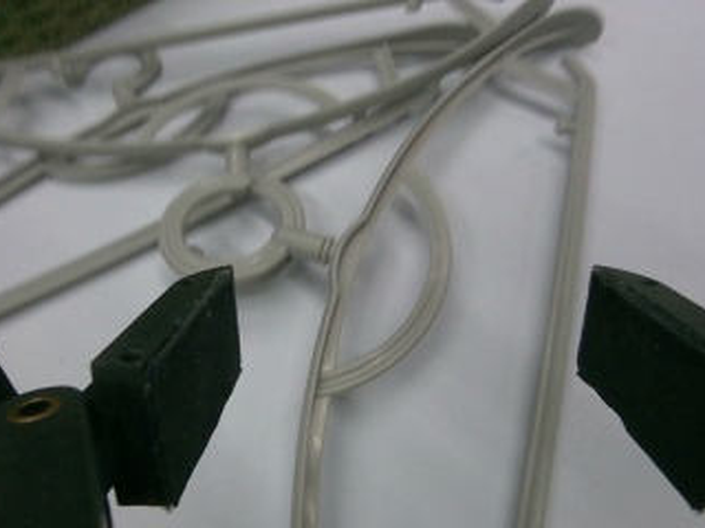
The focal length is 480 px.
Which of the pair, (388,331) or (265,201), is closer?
(388,331)

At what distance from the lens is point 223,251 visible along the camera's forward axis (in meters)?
0.244

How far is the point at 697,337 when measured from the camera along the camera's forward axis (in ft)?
0.227

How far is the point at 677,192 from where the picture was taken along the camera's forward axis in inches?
9.42

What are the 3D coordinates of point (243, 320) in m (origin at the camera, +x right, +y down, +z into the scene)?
(-0.050, 0.026, 0.225)

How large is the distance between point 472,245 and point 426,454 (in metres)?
0.101

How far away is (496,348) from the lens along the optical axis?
20.7 centimetres

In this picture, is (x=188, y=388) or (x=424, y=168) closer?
(x=188, y=388)

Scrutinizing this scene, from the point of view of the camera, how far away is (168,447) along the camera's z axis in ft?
0.228

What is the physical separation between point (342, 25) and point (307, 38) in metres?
0.027

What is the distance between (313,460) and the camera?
189mm

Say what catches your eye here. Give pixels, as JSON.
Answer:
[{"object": "hanger", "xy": [342, 254]}]

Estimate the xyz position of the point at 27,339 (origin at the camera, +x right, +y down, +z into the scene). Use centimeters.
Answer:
(-15.3, 3.6, 23.0)

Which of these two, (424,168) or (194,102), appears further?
(194,102)

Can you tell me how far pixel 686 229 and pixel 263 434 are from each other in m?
0.220

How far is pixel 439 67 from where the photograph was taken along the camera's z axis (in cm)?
26.9

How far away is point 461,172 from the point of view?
10.19 inches

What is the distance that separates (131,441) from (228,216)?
19.8cm
